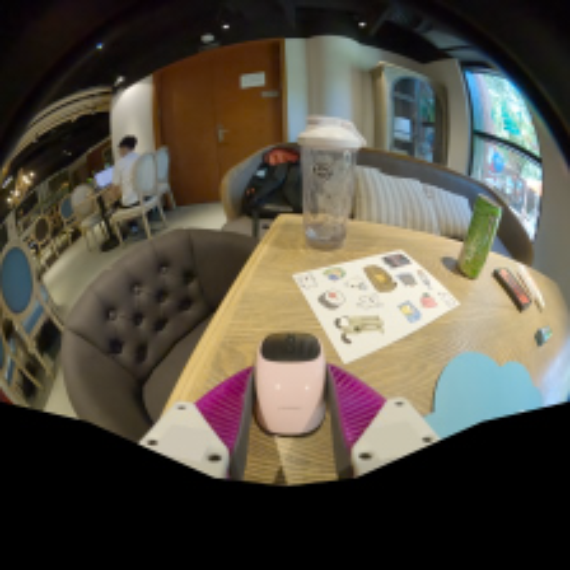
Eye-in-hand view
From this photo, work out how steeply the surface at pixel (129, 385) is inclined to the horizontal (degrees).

80

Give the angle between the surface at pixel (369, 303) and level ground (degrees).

0

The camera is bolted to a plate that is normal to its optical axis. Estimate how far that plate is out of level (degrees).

50

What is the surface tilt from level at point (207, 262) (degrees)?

68

